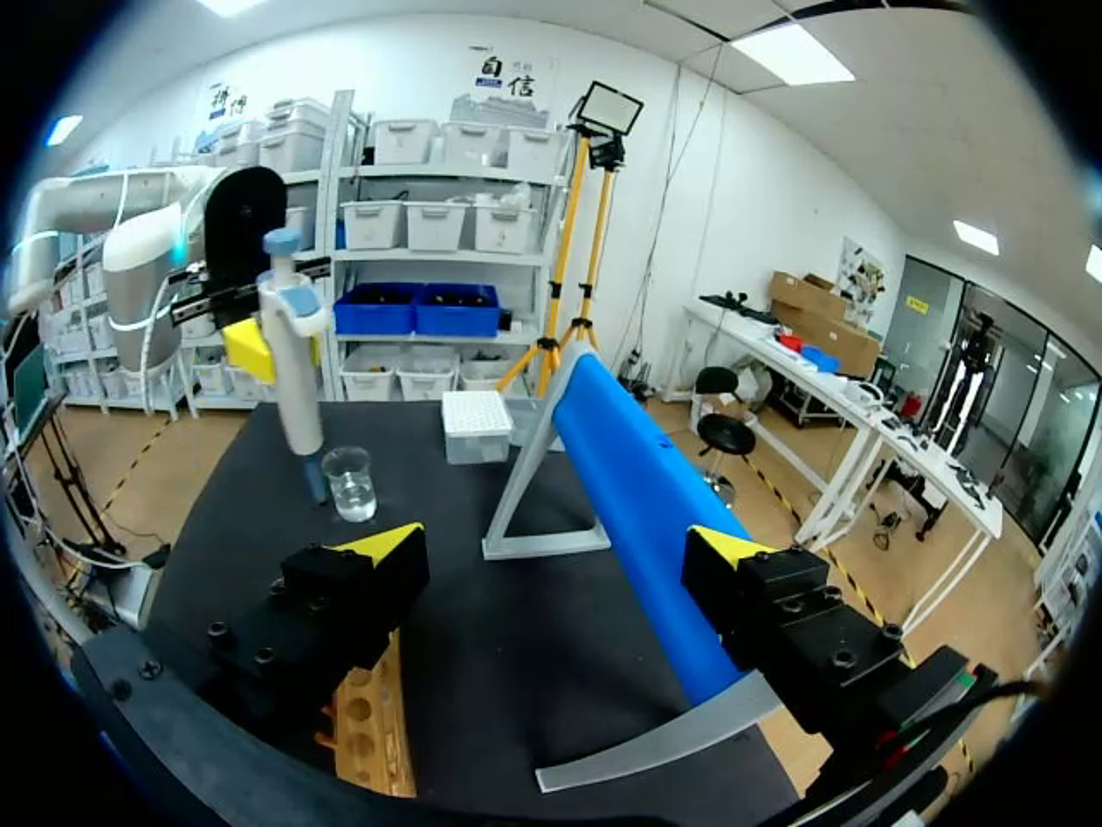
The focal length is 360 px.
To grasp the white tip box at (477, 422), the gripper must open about 106 mm.
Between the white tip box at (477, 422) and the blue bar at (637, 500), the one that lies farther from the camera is the white tip box.
